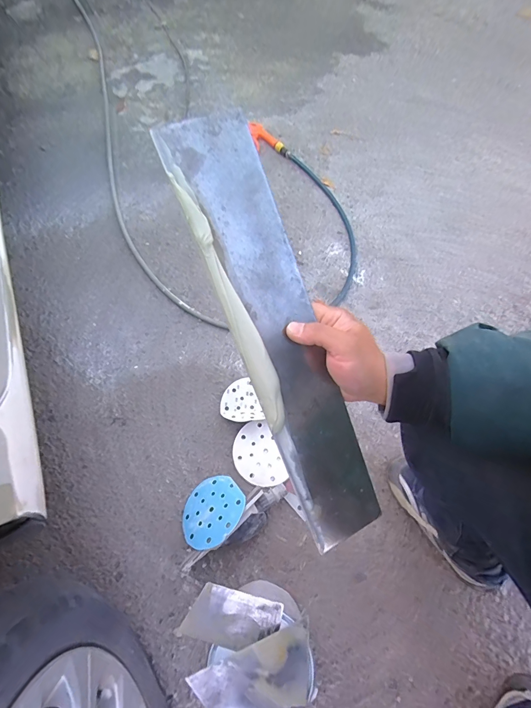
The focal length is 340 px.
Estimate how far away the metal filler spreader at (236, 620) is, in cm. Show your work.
Edges: (192, 604), (279, 628)
Real size ≈ 13.6 cm
Apparent size = √((279 − 192)² + (628 − 604)²) = 90 px
Distance from the camera = focal length × real size ÷ apparent size = 340 × 13.6 ÷ 90 = 51.4 cm
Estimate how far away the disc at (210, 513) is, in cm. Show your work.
Edges: (213, 476), (213, 548)
Real size ≈ 14.5 cm
Apparent size = 548 − 476 = 72 px
Distance from the camera = focal length × real size ÷ apparent size = 340 × 14.5 ÷ 72 = 68.5 cm
